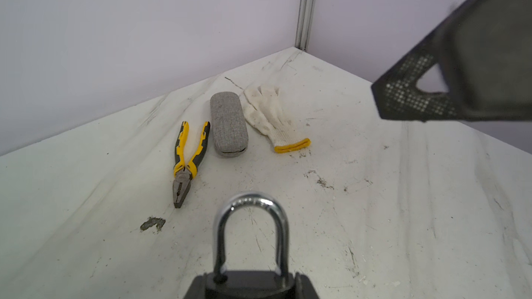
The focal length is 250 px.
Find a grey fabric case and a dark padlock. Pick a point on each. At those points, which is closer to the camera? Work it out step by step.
Grey fabric case: pixel (230, 135), depth ~ 41.7 cm
Dark padlock: pixel (250, 297), depth ~ 8.4 cm
Compare the depths: 8.4 < 41.7
Closer to the camera: dark padlock
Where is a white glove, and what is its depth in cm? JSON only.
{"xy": [265, 113], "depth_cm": 50.2}
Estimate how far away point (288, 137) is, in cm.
45.7
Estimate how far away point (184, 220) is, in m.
0.343
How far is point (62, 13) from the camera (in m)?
0.403
